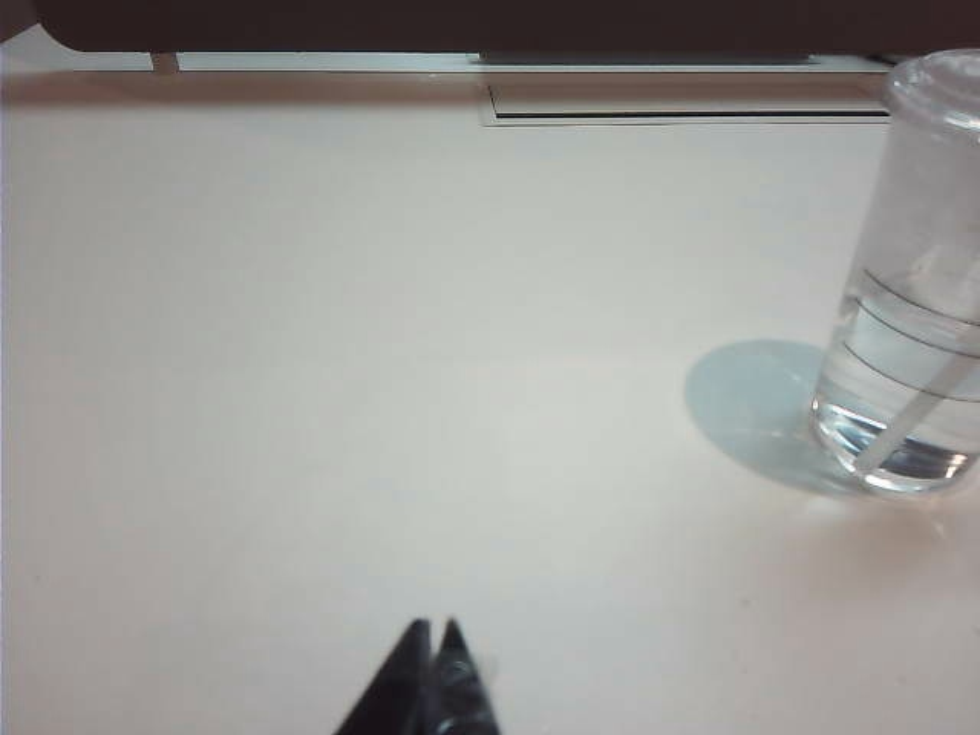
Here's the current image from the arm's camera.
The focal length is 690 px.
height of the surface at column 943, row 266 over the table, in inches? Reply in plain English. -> Measured up from the table, the surface at column 943, row 266 is at 3.9 inches.
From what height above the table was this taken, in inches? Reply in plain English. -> The lens's height over the table is 8.3 inches.
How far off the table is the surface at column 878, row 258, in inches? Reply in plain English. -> Relative to the table, the height of the surface at column 878, row 258 is 3.7 inches.
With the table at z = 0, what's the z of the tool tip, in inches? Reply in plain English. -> The fingertips are 4.8 inches off the table.
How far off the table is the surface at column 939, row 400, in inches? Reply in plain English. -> Measured up from the table, the surface at column 939, row 400 is at 1.8 inches.
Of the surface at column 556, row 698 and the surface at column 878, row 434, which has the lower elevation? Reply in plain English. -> Of the surface at column 556, row 698 and the surface at column 878, row 434, the surface at column 556, row 698 is lower.
